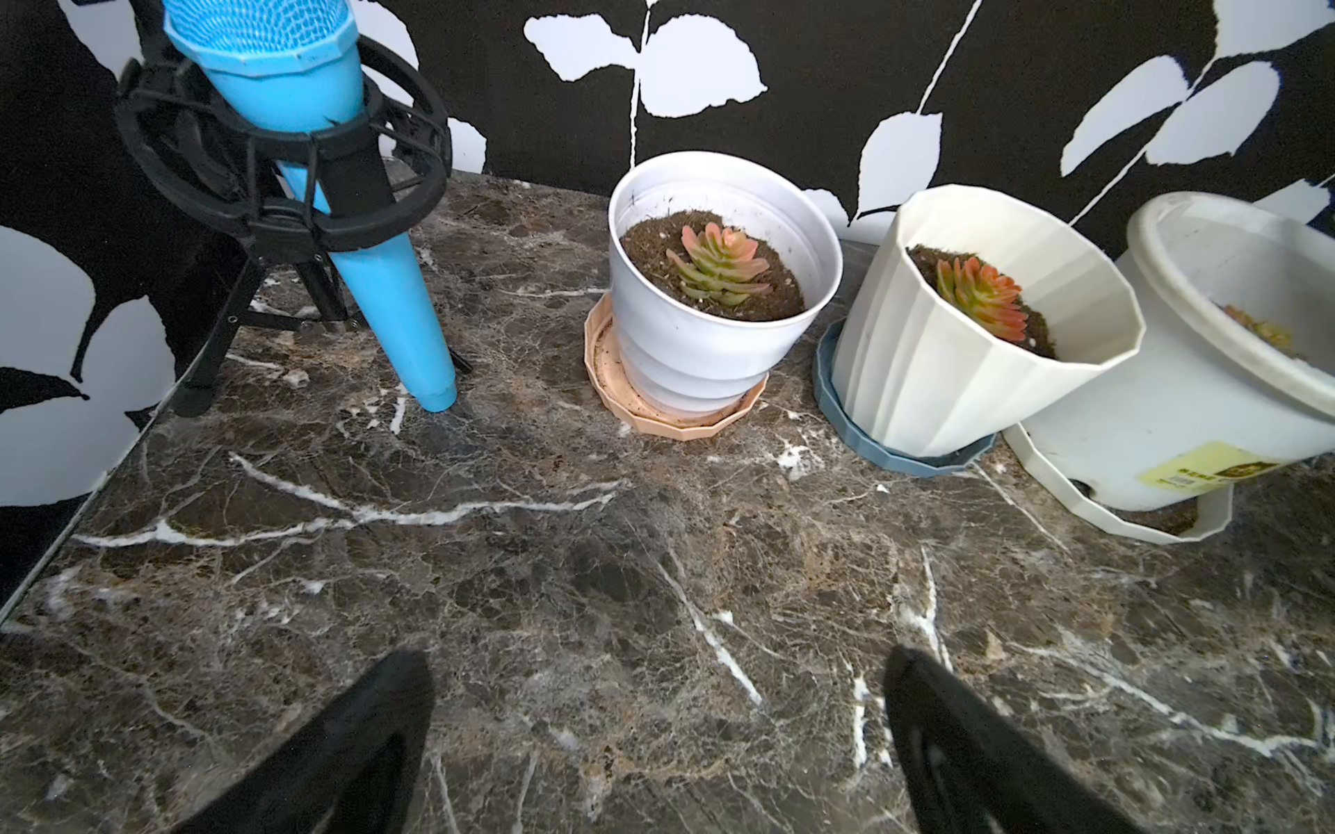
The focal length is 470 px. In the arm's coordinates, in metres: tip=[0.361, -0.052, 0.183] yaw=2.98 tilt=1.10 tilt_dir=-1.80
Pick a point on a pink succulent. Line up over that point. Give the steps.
Pink succulent: pixel (715, 267)
Going straight down, the gripper lands at: (610, 727)
Offset right in the picture ≈ 0.042 m
Offset up in the picture ≈ 0.199 m
Picture right, in the arm's axes = (cos(yaw), sin(yaw)) = (cos(2.98), sin(2.98)) = (-0.987, 0.161)
Picture up, in the arm's axes = (-sin(yaw), cos(yaw)) = (-0.161, -0.987)
Move = offset right × picture right + offset up × picture up = 0.042 × (-0.987, 0.161) + 0.199 × (-0.161, -0.987) = (-0.073, -0.190) m
Goal = tip + move = (0.361, -0.052) + (-0.073, -0.190) = (0.288, -0.242) m
Distance to move = √((-0.073)² + (-0.190)²) = 0.204 m
Lined up already (within 0.02 m)? 0.204 ≥ 0.02, so no
